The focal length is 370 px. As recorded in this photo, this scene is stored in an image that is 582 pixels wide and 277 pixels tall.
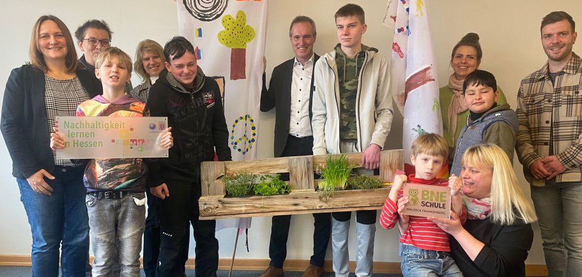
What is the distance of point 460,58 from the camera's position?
8.67 feet

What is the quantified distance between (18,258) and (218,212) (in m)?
2.49

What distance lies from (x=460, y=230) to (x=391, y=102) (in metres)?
1.02

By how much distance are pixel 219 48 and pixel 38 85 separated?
119 cm

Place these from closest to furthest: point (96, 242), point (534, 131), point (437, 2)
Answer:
point (96, 242)
point (534, 131)
point (437, 2)

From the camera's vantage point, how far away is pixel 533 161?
2438 millimetres

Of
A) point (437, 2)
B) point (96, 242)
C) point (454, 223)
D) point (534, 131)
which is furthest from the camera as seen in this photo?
point (437, 2)

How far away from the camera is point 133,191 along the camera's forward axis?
2.09 metres

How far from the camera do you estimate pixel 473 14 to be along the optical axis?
9.93 ft

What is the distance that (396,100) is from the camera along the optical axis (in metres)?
2.68

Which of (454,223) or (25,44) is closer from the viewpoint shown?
(454,223)

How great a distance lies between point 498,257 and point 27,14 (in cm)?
391

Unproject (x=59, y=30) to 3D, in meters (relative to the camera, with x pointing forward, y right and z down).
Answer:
(2.20, -1.37, -0.64)

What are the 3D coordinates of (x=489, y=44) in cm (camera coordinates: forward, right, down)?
(303, 162, -77)

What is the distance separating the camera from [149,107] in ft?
7.33

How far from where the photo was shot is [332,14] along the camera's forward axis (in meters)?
3.10

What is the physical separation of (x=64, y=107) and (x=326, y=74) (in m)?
1.62

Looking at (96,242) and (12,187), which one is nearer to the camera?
(96,242)

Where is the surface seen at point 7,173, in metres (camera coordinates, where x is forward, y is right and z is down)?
(3.33, -2.54, 0.32)

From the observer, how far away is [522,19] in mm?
3004

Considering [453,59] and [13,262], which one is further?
[13,262]

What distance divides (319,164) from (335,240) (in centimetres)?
56

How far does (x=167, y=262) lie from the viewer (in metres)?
2.33
